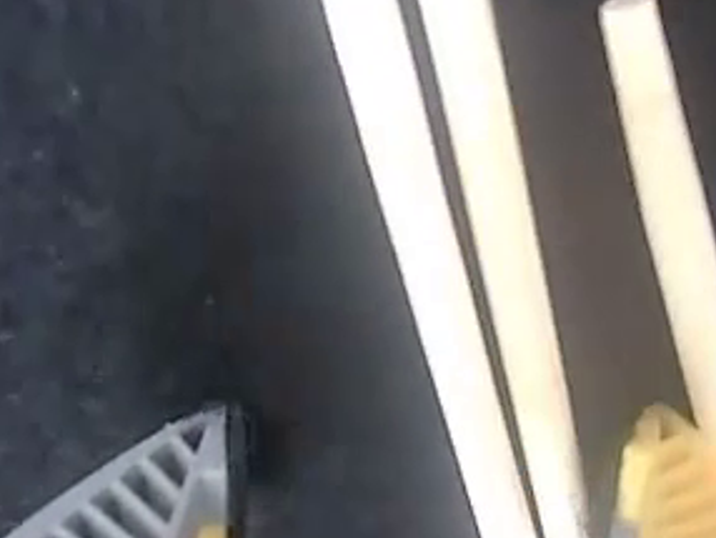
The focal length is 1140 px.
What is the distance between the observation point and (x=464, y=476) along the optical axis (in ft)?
0.40

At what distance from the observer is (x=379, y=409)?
0.384ft

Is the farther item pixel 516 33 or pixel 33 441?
pixel 33 441

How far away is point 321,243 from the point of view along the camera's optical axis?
0.11 meters

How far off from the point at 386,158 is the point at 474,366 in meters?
0.03

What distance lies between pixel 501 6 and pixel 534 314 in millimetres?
31

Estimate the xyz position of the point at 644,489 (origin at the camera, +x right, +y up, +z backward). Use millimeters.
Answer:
(27, -21, -109)

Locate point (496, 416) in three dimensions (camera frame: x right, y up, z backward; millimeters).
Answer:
(14, -15, -118)

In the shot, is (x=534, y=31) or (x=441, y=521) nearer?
(x=534, y=31)

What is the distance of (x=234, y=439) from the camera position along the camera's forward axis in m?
0.11

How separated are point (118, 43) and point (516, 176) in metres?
0.04

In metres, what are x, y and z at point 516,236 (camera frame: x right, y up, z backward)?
(0.015, 0.003, -0.108)

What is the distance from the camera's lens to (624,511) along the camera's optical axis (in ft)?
0.38

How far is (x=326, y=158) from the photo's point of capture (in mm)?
103

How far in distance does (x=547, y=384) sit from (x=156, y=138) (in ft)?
0.15

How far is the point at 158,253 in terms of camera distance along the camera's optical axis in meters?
0.11

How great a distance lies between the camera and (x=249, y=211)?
0.10m

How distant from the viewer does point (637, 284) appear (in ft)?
0.37

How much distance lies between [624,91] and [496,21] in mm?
13
